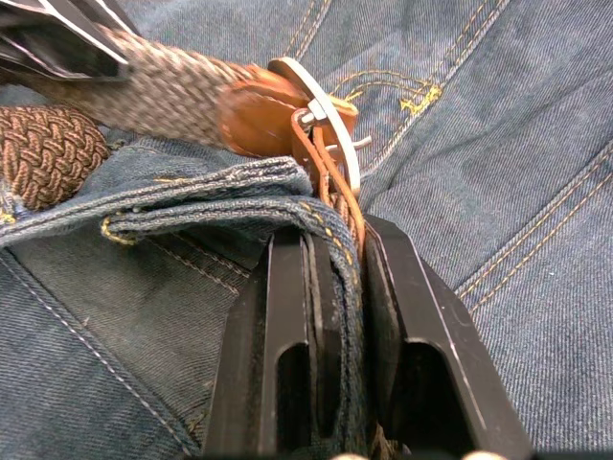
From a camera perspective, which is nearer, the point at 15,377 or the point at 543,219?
the point at 15,377

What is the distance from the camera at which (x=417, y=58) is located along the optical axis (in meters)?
0.17

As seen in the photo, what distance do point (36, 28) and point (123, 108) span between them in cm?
2.6

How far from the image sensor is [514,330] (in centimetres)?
11.9

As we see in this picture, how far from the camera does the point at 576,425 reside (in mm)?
99

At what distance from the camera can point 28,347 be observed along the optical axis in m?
0.10

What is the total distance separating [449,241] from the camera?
0.454 feet

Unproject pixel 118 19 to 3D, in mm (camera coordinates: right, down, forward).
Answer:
(-58, -64, 114)

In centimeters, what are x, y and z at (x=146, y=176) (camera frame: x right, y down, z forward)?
(-4.3, -1.3, 10.0)

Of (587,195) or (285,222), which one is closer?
(285,222)

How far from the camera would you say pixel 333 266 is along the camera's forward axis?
7.1 centimetres

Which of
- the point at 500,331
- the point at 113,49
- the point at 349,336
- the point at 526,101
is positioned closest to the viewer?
the point at 349,336

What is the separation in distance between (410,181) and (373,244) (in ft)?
0.28

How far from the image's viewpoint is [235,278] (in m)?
0.10

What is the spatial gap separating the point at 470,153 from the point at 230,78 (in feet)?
0.34

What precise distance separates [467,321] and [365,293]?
0.02 m

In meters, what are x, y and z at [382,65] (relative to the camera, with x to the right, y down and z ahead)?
(0.036, -0.076, 0.177)

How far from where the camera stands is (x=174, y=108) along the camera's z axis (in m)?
0.11

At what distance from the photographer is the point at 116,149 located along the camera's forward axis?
0.13 metres

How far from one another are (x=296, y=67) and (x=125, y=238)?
59 millimetres

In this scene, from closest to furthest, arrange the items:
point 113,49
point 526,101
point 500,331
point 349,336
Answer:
point 349,336 → point 113,49 → point 500,331 → point 526,101
